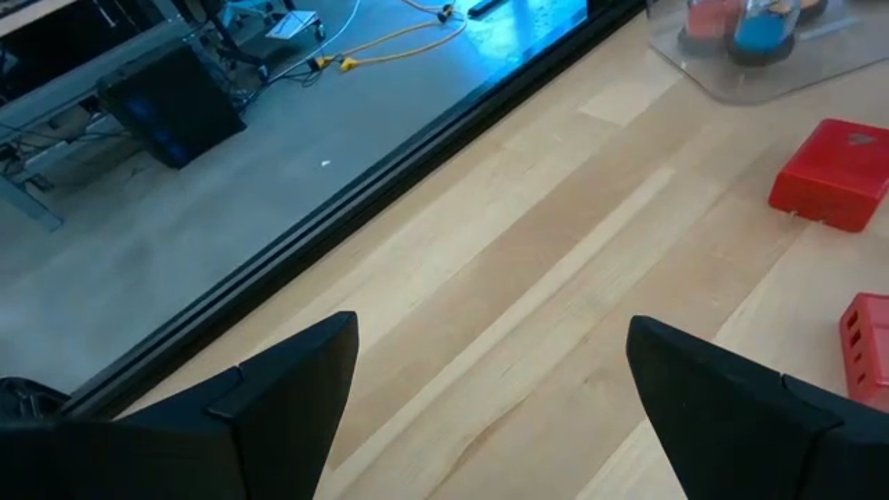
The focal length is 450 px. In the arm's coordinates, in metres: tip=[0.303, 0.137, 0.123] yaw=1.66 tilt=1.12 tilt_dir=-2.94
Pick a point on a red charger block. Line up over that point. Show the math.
Red charger block: pixel (831, 182)
Spot straight below the gripper: (539, 494)
Gap right in the image: about 0.176 m
Gap up in the image: about 0.129 m
Image right, in the arm's axes = (cos(yaw), sin(yaw)) = (cos(1.66), sin(1.66)) = (-0.089, 0.996)
Image up, in the arm's axes = (-sin(yaw), cos(yaw)) = (-0.996, -0.089)
Move = gap right * image right + gap up * image up = 0.176 * (-0.089, 0.996) + 0.129 * (-0.996, -0.089) = (-0.144, 0.164) m
Goal = tip + move = (0.303, 0.137) + (-0.144, 0.164) = (0.159, 0.301) m
Length of the move = sqrt((-0.144)^2 + 0.164^2) = 0.218 m
Lined up already (within 0.02 m)? 0.218 >= 0.02, so no
